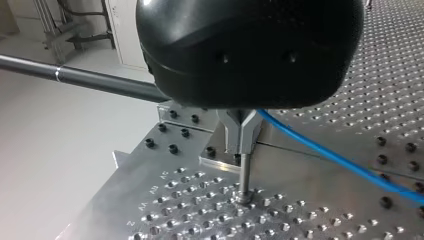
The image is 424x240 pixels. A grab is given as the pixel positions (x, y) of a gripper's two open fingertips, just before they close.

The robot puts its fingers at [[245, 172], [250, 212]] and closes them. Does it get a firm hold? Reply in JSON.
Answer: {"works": true}

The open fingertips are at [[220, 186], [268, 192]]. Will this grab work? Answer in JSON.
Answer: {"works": true}

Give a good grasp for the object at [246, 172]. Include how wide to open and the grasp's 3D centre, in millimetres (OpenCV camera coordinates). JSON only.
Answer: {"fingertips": [[230, 191], [257, 190]], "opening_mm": 25, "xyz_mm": [26, 56, 275]}

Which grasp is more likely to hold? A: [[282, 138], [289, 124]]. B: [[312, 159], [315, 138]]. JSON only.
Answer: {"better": "B", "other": "finger_hits_object"}

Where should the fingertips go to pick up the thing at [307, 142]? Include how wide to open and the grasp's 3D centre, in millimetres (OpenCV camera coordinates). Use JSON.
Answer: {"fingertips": [[329, 176], [357, 156]], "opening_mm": 46, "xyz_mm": [131, 38, 310]}

